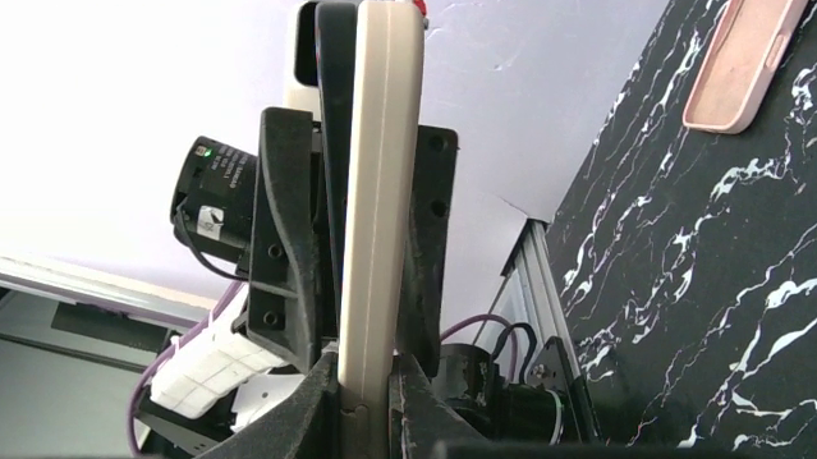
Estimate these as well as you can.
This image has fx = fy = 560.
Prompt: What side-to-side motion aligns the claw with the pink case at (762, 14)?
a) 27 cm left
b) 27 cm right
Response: b

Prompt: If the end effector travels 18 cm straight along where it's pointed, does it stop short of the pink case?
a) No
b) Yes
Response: b

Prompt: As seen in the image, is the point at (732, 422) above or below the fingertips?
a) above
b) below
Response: b

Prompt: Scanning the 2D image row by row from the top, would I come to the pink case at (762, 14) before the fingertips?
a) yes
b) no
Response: a

